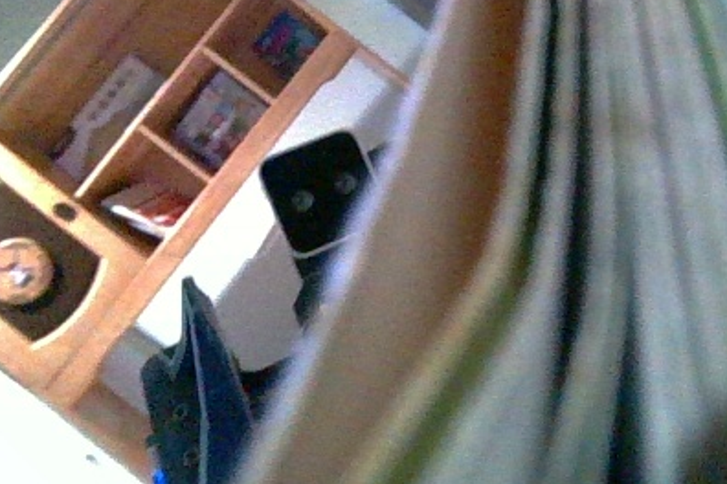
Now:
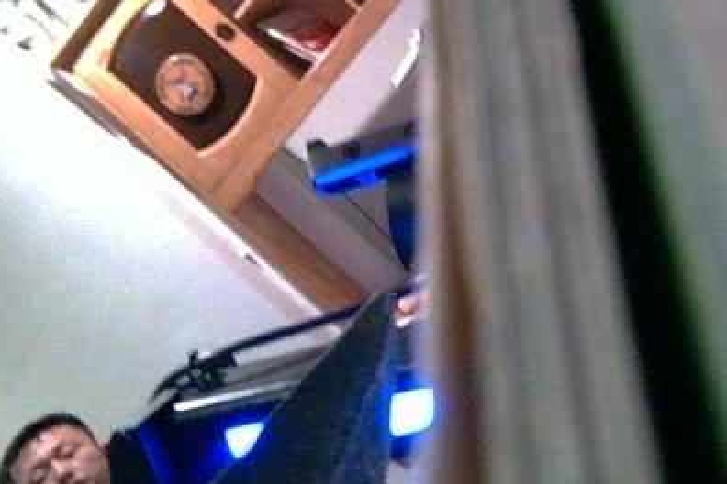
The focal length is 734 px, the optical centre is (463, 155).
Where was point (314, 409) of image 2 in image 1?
on the gripper
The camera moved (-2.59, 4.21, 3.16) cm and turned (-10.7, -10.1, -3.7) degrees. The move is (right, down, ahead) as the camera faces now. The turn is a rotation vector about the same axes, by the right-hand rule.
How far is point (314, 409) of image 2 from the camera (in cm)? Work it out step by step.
In image 1: it moves with the camera, so can't triangulate
Depth ≈ 7.6 cm
